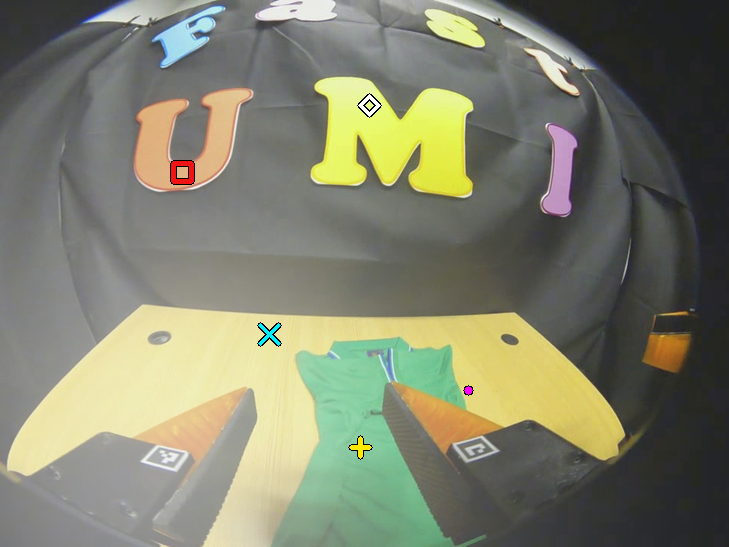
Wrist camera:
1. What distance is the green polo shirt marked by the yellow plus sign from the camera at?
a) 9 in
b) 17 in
a
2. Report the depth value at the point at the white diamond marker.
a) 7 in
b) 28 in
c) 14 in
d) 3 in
c
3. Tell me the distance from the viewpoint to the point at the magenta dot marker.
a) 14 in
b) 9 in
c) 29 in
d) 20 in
a
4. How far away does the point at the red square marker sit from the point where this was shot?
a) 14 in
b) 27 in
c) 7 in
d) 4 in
a
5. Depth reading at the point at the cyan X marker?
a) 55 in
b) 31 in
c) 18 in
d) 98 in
c
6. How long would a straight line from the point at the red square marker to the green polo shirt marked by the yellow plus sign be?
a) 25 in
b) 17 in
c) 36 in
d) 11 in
a
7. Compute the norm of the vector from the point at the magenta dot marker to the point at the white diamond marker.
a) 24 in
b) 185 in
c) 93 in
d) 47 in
a
